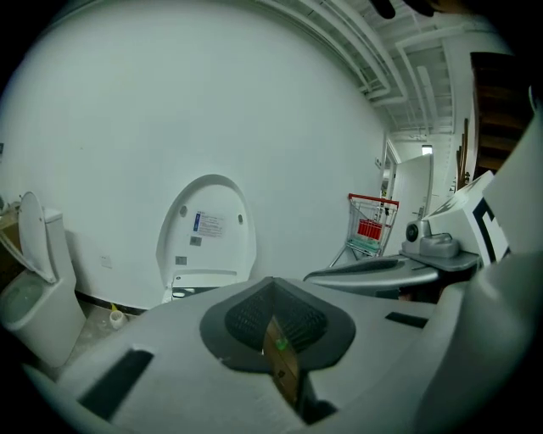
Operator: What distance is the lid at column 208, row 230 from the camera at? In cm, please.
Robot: 56.3 cm
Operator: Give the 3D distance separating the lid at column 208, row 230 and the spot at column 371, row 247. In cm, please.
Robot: 144.2 cm
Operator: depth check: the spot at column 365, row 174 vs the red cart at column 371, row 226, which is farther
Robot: the spot at column 365, row 174
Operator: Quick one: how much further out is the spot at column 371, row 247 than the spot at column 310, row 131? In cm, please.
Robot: 28.4 cm
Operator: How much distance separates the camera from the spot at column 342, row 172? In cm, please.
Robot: 105.8 cm
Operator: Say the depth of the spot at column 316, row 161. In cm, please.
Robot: 89.4 cm
